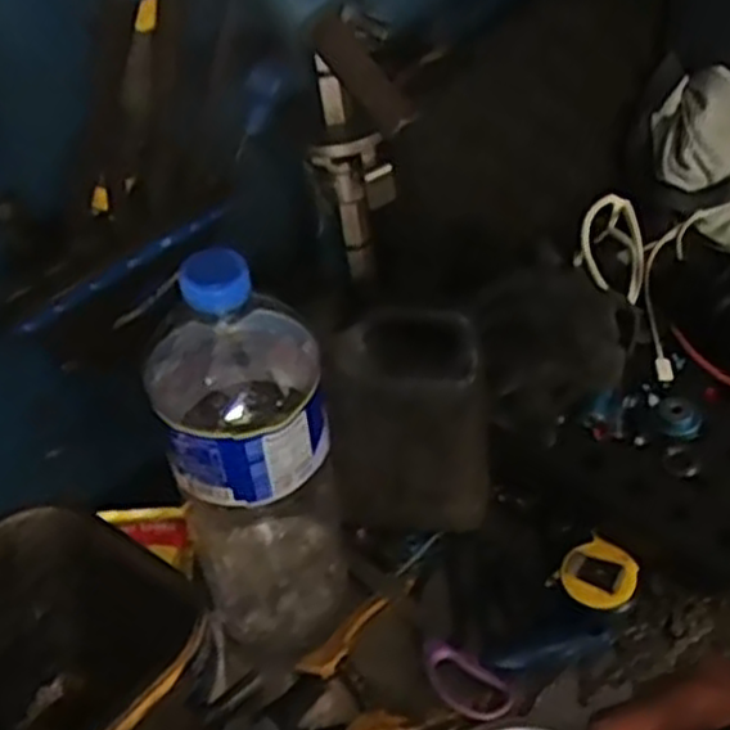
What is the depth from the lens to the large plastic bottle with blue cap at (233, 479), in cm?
52.9
